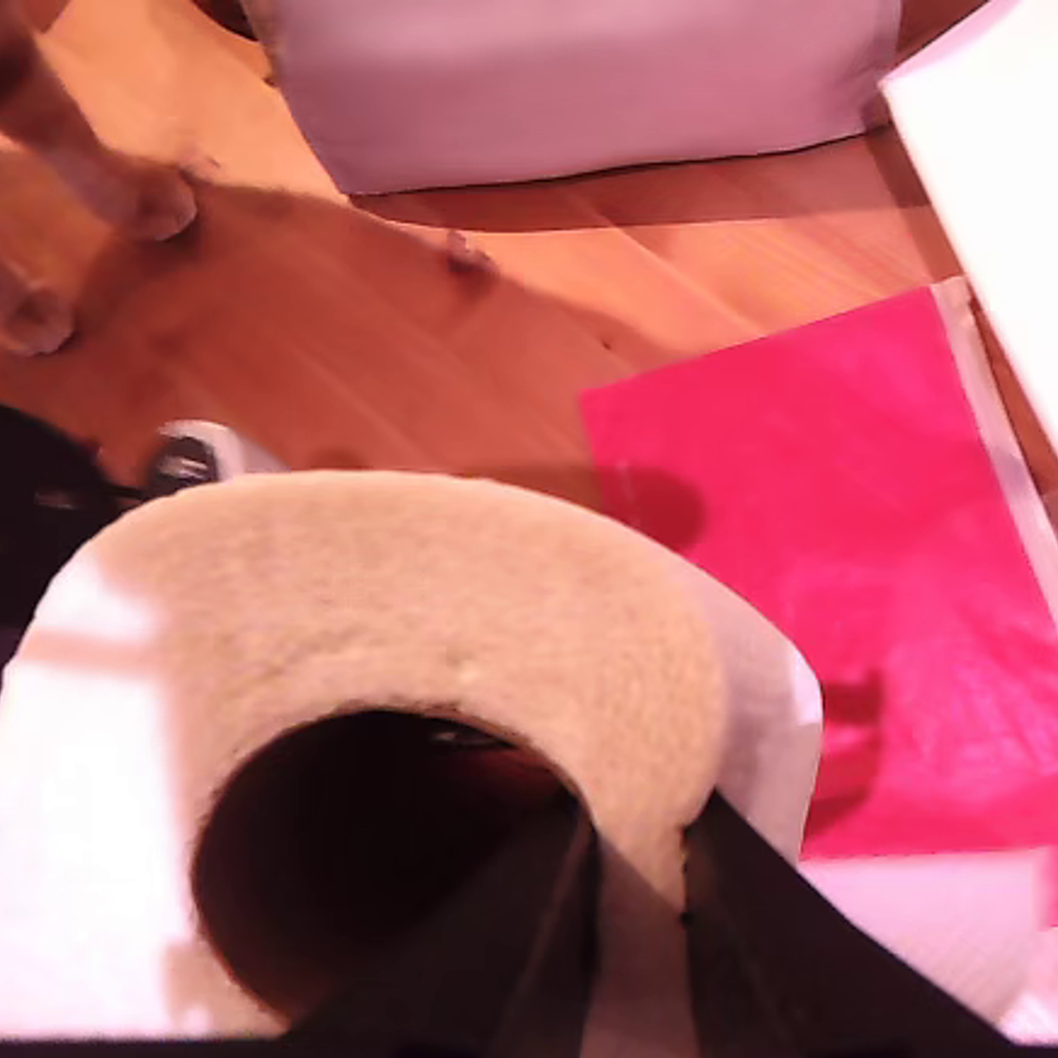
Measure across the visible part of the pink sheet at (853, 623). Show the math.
True span ≈ 22.3 cm
Edge pixels: (751, 346), (939, 854)
Span in pixels = √((939 - 751)² + (854 - 346)²) = 542 px
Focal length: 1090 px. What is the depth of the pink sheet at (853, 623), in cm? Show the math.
Depth = focal length · true span / span in pixels = 1090 · 22.3 / 542 = 44.8 cm
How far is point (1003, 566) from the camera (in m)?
0.432
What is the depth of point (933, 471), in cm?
44.7
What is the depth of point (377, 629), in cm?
10.9
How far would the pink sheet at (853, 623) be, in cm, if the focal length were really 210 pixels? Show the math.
Depth = focal length · true span / span in pixels = 210 · 22.3 / 542 = 8.6 cm
